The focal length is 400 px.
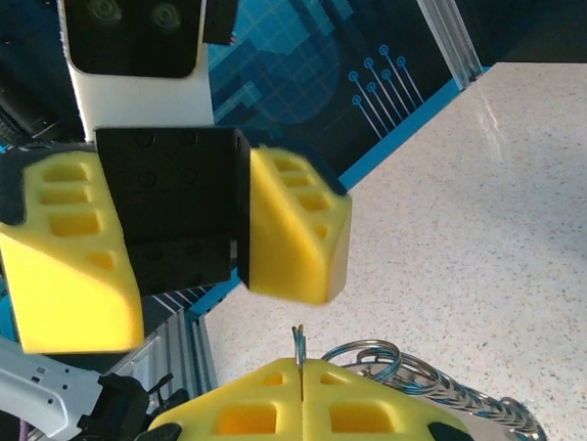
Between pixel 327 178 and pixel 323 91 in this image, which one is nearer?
pixel 327 178

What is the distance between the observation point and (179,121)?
0.503 feet

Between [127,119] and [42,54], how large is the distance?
7.8 cm

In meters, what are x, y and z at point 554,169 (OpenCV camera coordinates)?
(0.310, -0.061, 0.469)

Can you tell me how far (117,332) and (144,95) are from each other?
9.2 cm

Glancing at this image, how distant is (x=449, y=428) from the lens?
0.06 m

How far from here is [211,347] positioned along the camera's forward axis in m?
0.64

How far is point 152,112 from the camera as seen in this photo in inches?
5.83

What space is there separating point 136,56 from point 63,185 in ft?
0.18

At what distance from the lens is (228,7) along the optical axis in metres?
0.14

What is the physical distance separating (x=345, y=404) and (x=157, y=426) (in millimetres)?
32

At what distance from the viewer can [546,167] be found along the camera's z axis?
0.48 meters

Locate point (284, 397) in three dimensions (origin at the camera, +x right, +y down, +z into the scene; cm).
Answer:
(-0.2, 3.2, 7.1)

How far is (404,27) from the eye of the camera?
73.4 centimetres

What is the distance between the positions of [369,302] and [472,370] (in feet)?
0.52

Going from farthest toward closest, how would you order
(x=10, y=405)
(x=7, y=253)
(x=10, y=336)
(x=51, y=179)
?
(x=10, y=336) > (x=10, y=405) > (x=51, y=179) > (x=7, y=253)

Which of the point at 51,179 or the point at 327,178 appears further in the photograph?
the point at 327,178

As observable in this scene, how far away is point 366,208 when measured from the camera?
25.59 inches

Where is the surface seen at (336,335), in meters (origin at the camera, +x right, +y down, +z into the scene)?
(0.054, 0.143, 0.496)

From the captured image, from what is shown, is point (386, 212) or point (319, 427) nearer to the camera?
point (319, 427)

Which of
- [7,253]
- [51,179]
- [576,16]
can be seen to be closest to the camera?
[7,253]

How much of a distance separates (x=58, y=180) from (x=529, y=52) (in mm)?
742

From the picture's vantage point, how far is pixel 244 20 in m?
0.65
